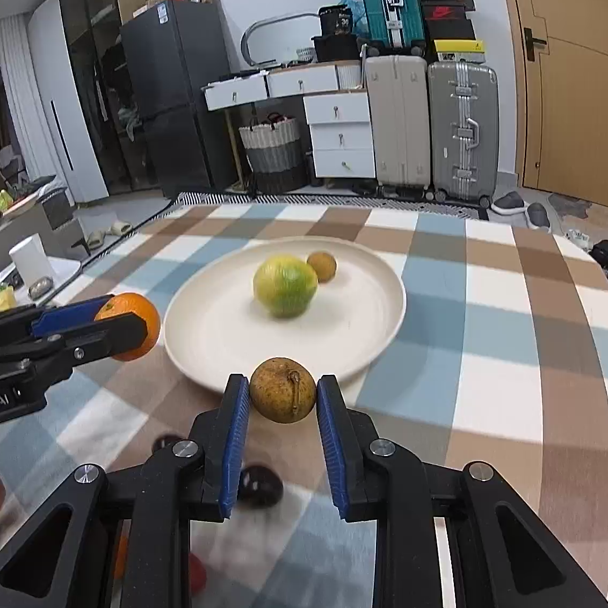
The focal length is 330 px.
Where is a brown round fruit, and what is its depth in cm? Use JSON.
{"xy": [283, 391], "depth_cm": 11.6}
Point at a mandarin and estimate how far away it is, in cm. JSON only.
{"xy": [136, 306], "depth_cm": 16.7}
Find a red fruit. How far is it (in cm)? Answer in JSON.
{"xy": [197, 574], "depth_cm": 12.4}
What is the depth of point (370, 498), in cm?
6.2
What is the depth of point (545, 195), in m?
1.457
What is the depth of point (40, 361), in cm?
10.7
